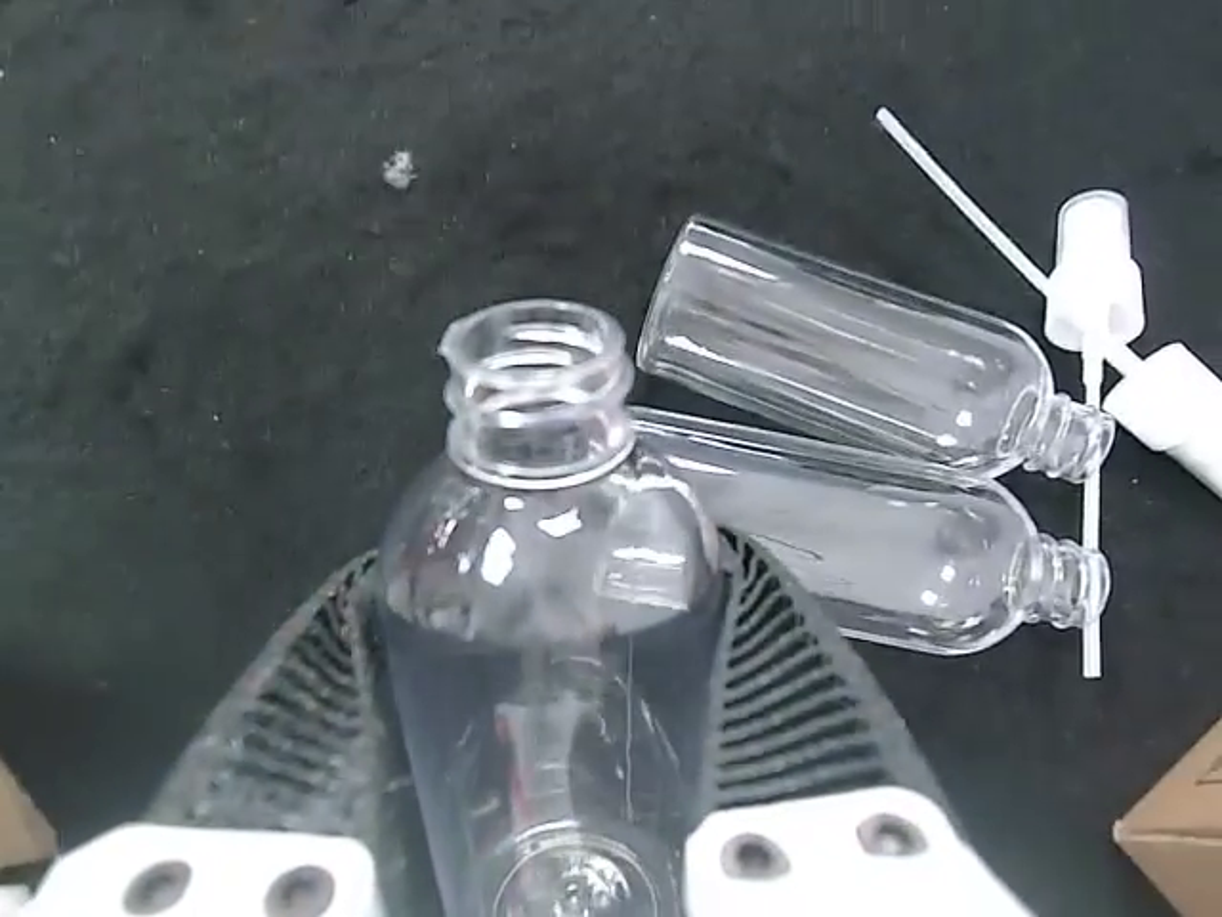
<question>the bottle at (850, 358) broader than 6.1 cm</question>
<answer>No</answer>
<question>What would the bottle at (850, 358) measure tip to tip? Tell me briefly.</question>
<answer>Roughly 11.0 cm at its longest.</answer>
